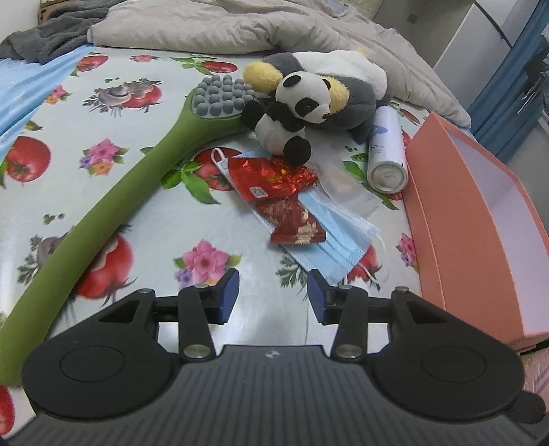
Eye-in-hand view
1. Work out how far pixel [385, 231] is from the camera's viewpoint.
About 305mm
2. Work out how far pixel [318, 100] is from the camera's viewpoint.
About 231mm
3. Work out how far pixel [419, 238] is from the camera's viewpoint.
About 296mm
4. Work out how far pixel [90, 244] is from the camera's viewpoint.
About 169mm
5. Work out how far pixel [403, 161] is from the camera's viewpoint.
About 315mm
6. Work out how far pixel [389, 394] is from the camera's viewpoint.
About 42mm
